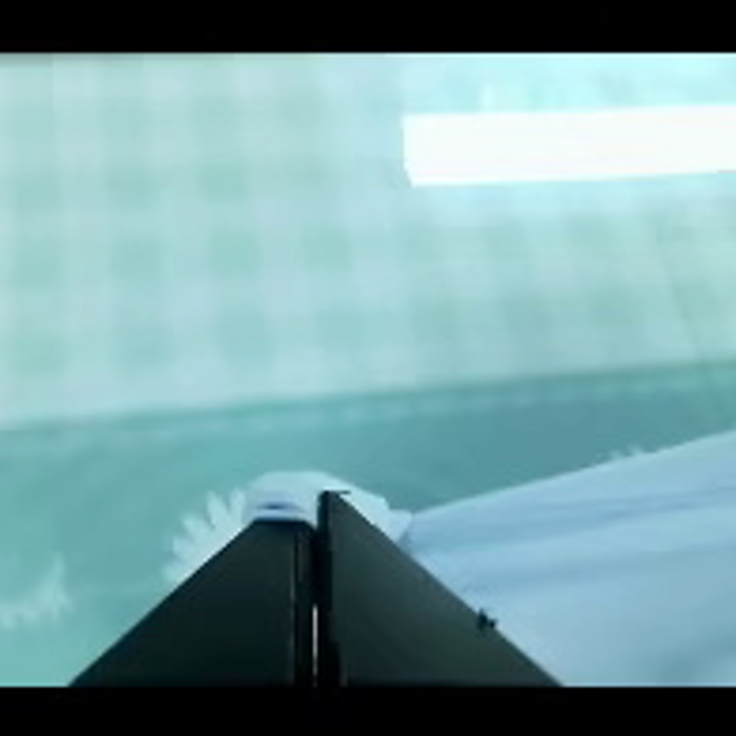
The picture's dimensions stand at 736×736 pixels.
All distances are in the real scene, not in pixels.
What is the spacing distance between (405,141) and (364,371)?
22.8cm

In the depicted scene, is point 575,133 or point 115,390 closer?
point 115,390

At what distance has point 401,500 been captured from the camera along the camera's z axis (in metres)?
0.653

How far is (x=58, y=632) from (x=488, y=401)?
35.0 cm

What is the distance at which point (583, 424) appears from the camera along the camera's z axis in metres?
0.704

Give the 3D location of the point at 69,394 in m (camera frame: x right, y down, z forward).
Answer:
(-0.215, 0.019, 0.645)

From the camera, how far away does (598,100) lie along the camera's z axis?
2.785 ft

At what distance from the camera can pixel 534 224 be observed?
0.777 metres

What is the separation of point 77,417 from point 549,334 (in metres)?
0.370

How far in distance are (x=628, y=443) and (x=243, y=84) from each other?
444mm

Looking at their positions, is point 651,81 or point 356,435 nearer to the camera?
point 356,435

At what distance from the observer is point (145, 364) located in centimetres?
66.5

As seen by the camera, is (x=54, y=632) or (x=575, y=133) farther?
(x=575, y=133)

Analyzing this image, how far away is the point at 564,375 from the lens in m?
0.721

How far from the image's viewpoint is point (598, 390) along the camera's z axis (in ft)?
2.362

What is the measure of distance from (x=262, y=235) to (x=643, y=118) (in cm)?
37.6

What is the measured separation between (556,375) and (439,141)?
236 mm

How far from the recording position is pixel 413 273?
737 mm

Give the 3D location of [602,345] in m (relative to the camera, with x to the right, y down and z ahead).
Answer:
(0.187, -0.018, 0.738)

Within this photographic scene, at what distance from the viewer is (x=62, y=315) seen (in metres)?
0.672

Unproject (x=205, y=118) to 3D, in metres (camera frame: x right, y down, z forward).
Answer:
(-0.139, -0.213, 0.774)
